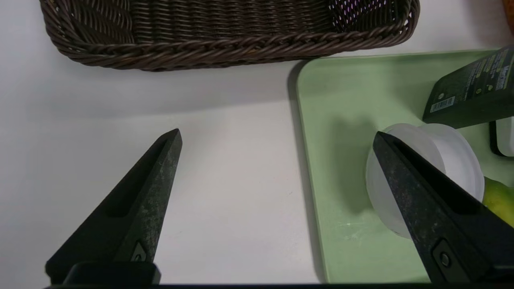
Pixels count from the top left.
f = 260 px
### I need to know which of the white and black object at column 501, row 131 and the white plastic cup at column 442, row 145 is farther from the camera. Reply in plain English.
The white and black object is deeper.

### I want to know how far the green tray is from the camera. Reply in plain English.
308 mm from the camera.

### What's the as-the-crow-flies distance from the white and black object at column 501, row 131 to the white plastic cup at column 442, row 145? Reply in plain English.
Approximately 179 mm.

